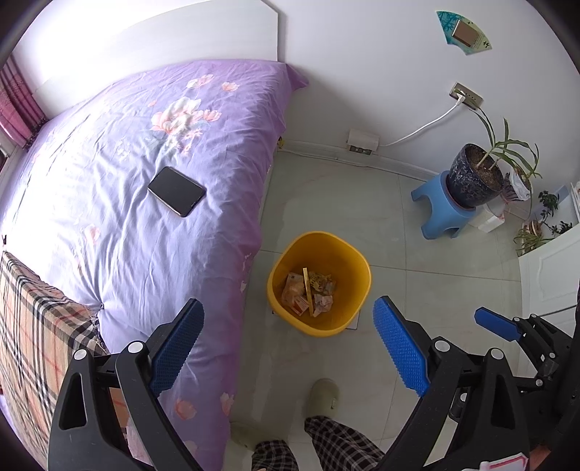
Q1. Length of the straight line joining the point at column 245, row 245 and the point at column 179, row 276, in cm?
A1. 15.4

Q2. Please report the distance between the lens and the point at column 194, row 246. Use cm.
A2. 37.6

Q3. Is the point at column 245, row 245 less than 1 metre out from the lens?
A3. Yes

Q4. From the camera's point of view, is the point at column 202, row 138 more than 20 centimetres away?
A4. Yes

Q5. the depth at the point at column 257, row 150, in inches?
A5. 19.7

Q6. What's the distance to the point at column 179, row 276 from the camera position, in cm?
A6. 35.6

